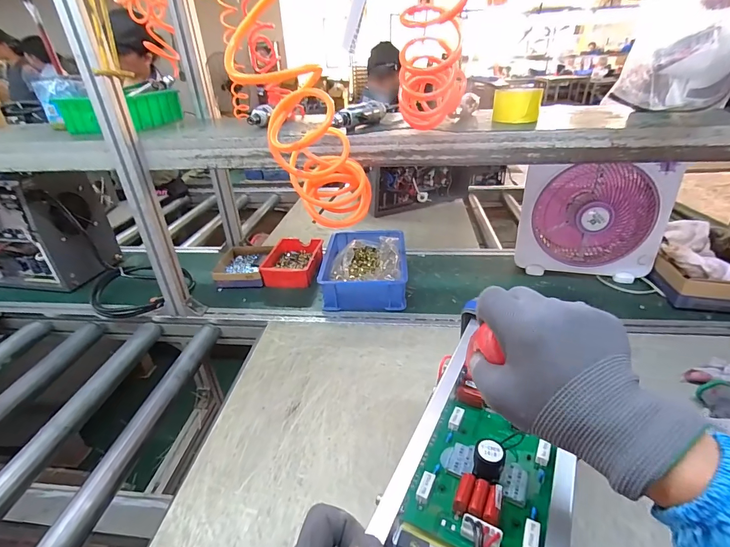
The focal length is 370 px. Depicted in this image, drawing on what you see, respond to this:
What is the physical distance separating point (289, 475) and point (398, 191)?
113.2 cm

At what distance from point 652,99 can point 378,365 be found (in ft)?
2.10

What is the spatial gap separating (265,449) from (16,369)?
0.72 m

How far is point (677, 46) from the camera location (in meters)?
0.52

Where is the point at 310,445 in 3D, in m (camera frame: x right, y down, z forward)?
(-0.087, 0.273, 0.588)

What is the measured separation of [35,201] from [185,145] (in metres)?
0.50

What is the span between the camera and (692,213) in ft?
4.26

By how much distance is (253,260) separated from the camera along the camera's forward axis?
1147 millimetres

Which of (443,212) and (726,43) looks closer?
(726,43)

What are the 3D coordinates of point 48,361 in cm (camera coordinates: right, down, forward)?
(-70.8, 19.7, 83.2)

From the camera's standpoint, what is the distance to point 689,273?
864 millimetres

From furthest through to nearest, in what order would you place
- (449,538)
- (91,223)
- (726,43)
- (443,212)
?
(443,212) → (91,223) → (726,43) → (449,538)

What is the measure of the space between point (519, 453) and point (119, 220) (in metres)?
1.80

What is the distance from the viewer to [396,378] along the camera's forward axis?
0.70 m

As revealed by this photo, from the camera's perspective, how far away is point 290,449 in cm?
58.5

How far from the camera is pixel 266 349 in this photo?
793 mm

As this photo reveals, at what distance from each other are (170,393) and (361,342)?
0.39 metres

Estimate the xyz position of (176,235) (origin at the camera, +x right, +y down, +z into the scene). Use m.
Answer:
(-0.837, -0.170, 1.654)

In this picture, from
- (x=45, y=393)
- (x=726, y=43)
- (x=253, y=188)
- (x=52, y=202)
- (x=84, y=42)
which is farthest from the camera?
(x=253, y=188)

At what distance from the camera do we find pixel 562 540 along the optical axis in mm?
246

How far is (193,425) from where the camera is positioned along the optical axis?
98.4 cm

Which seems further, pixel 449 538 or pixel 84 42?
pixel 84 42

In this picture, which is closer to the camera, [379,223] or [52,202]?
[52,202]
